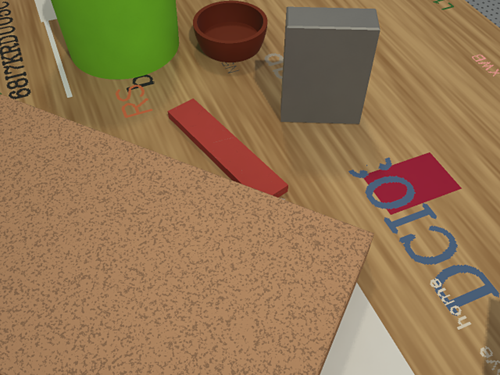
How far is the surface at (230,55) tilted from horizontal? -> 75°.
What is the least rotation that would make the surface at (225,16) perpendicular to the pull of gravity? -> 76°.
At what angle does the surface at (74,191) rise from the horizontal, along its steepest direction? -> 0°.
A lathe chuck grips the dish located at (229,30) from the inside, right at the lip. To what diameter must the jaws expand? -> 4.4 cm.
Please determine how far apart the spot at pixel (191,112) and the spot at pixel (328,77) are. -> 8.3 cm.
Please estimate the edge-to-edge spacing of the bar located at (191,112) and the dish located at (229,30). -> 4.3 cm.
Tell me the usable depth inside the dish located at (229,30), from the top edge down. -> 1.4 cm.
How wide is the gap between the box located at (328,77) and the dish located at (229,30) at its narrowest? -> 4.3 cm.
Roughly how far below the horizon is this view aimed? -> 51°.
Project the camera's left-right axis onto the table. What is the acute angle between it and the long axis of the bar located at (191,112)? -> 51°.
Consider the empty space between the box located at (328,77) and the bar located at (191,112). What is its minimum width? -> 3.2 cm.
